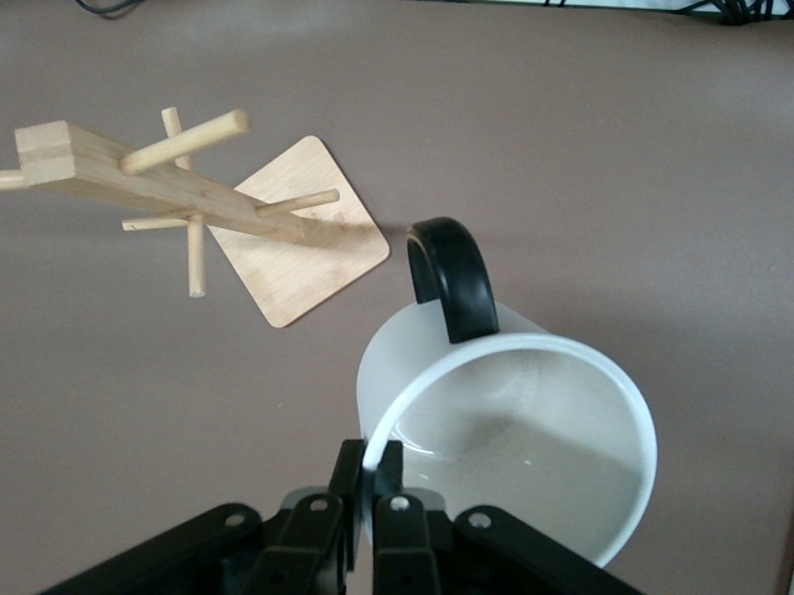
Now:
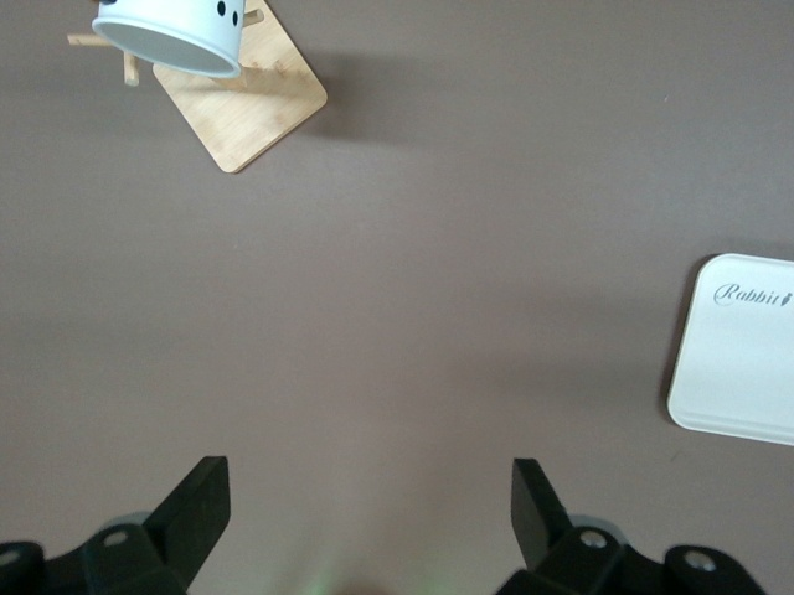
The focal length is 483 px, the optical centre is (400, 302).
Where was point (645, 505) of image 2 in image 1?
out of view
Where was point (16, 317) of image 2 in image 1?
[34, 473]
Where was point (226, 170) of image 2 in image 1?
[275, 325]
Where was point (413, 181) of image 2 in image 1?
hidden
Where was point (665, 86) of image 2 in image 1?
[767, 248]
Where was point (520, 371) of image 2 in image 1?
hidden
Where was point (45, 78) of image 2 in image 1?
[90, 223]
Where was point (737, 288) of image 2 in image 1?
out of view
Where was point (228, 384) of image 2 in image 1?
hidden
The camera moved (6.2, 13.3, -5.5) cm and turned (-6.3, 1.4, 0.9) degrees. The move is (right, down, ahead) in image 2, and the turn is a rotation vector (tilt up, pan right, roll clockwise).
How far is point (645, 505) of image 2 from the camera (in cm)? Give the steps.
Match in image 1: out of view, so can't triangulate
Estimated depth: about 62.2 cm
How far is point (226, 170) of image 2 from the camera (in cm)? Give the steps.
Match in image 1: (275, 325)
Lens distortion: small
Corrected for the turn = (275, 325) rotated by (6.3, -1.4, -0.9) degrees = (262, 274)
Shift in y = 274 - 170 = 104 px
Pixels from centre = 274 - 302 = -28 px
Depth = (focal length * move down - pixels from centre * move ahead) / shift = (483 * 13.3 - (-28) * (-5.5)) / 104 = (6423.9 - 154) / 104 = 6269.9 / 104 = 60.3 cm
